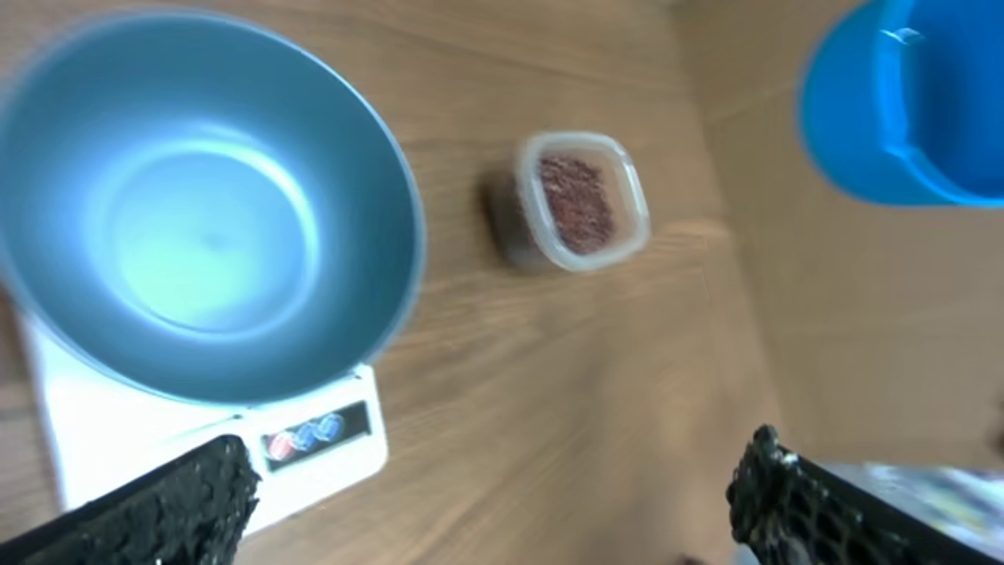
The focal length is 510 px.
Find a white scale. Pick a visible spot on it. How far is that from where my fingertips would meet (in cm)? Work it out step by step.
Where the fingertips would meet: pixel (498, 463), depth ≈ 9.5 cm
White scale: pixel (120, 430), depth ≈ 23.0 cm
Ahead = object depth - fingertip depth = 23.0 - 9.5 = 13.5 cm
Right of the fingertips ≈ -17.4 cm
Down from the fingertips ≈ 3.4 cm
Total distance = √(ahead² + right² + down²) = √(13.5² + (-17.4)² + 3.4²) = 22.3 cm
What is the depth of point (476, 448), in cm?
39.5
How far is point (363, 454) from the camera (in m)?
0.32
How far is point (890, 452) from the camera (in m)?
0.76
